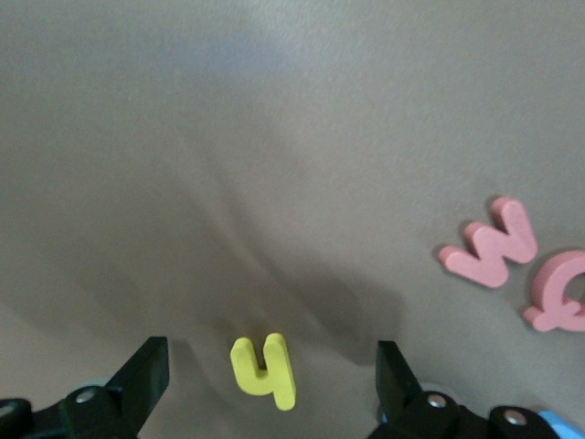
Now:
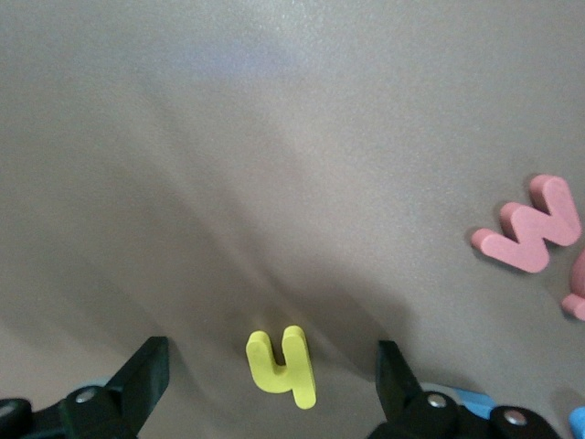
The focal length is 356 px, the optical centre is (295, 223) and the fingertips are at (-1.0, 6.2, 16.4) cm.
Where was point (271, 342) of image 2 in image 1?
[254, 348]
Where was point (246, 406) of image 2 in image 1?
[231, 407]
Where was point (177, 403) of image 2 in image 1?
[175, 402]
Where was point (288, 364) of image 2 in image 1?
[269, 368]
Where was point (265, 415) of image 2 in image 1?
[250, 416]
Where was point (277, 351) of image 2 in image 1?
[259, 357]
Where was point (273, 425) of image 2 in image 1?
[257, 425]
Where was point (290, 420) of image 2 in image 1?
[272, 420]
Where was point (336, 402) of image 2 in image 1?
[316, 403]
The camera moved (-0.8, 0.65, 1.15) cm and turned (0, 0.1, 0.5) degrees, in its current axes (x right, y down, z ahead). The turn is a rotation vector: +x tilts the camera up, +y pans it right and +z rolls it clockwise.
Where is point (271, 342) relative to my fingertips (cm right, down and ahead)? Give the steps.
In image 1: (254, 348)
Lens distortion: small
Without the rotation = (254, 348) rotated by (0, -0.1, -0.5) degrees = (254, 348)
Parallax in x = 254 - 271 = -17 px
Pixels from centre = 254 - 295 = -41 px
Depth = (focal length · move right - pixels from centre · move ahead) / parallax = (356 · (-0.8) - (-41) · 1.15) / (-17) = (-284.8 - (-47.15)) / (-17) = -237.65 / (-17) = 14.0 cm
Right of the camera = (x - centre x) · depth / focal length = (271 - 295) · 14.0 / 356 = -0.9 cm
Down from the camera = (y - centre y) · depth / focal length = (342 - 223) · 14.0 / 356 = 4.7 cm
Offset = (right, down, depth) - fingertips = (-0.9, 4.7, 14.0) - (-1.0, 6.2, 16.4) = (0.1, -1.5, -2.4) cm
Between the fingers? maybe
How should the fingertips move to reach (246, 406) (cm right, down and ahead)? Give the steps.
In image 1: (231, 407)
Lens distortion: small
Without the rotation = (231, 407) rotated by (0, -0.1, -0.5) degrees = (232, 408)
Parallax in x = 232 - 246 = -14 px
Pixels from centre = 232 - 295 = -63 px
Depth = (focal length · move right - pixels from centre · move ahead) / parallax = (356 · (-0.8) - (-63) · 1.15) / (-14) = (-284.8 - (-72.45)) / (-14) = -212.35 / (-14) = 15.2 cm
Right of the camera = (x - centre x) · depth / focal length = (246 - 295) · 15.2 / 356 = -2.1 cm
Down from the camera = (y - centre y) · depth / focal length = (406 - 223) · 15.2 / 356 = 7.8 cm
Offset = (right, down, depth) - fingertips = (-2.1, 7.8, 15.2) - (-1.0, 6.2, 16.4) = (-1.1, 1.6, -1.2) cm
Between the fingers? maybe
